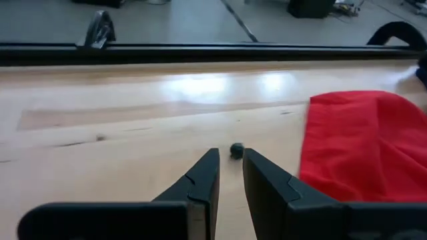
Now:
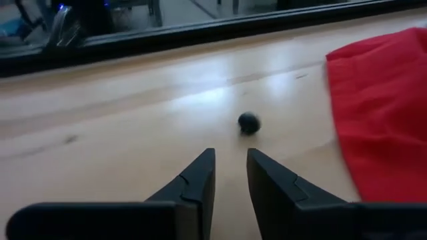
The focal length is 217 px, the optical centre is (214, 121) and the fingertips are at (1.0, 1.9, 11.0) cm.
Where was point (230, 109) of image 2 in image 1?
[225, 133]
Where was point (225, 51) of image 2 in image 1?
[228, 73]
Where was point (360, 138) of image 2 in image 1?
[314, 178]
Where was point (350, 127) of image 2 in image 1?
[309, 167]
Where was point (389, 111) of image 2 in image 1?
[339, 162]
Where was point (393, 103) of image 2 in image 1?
[345, 156]
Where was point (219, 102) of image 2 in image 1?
[216, 125]
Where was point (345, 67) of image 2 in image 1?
[321, 114]
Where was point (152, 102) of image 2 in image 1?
[164, 115]
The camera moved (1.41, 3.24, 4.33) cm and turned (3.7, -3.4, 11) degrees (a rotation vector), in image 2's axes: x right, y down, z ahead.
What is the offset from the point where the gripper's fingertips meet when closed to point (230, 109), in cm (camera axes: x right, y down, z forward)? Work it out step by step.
Match in image 1: (225, 133)
Lens distortion: small
Corrected for the turn = (225, 133) rotated by (-3.7, 3.4, -11) degrees = (241, 144)
Parallax in y = 144 - 109 = 35 px
Pixels from centre = 144 - 121 = 23 px
Depth = (focal length * move down - pixels from centre * move ahead) / parallax = (217 * 3.24 - 23 * 4.33) / 35 = (703.08 - 99.59) / 35 = 603.49 / 35 = 17.2 cm
Right of the camera = (x - centre x) * depth / focal length = (230 - 214) * 17.2 / 217 = 1.3 cm
Down from the camera = (y - centre y) * depth / focal length = (109 - 121) * 17.2 / 217 = -1.0 cm
From the fingertips = (right, down, depth) - fingertips = (1.3, -1.0, 17.2) - (1.0, 1.9, 11.0) = (0.3, -2.9, 6.2) cm
Between the fingers? no
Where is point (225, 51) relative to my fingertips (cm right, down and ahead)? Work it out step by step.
Match in image 1: (228, 73)
Lens distortion: small
Corrected for the turn = (228, 73) rotated by (-3.7, 3.4, -11) degrees = (233, 84)
Parallax in y = 84 - 51 = 33 px
Pixels from centre = 84 - 121 = -37 px
Depth = (focal length * move down - pixels from centre * move ahead) / parallax = (217 * 3.24 - (-37) * 4.33) / 33 = (703.08 - (-160.21)) / 33 = 863.29 / 33 = 26.2 cm
Right of the camera: about 1.2 cm
Down from the camera: about -8.6 cm
From the fingertips = (right, down, depth) - fingertips = (1.2, -8.6, 26.2) - (1.0, 1.9, 11.0) = (0.2, -10.5, 15.2) cm
Between the fingers? no
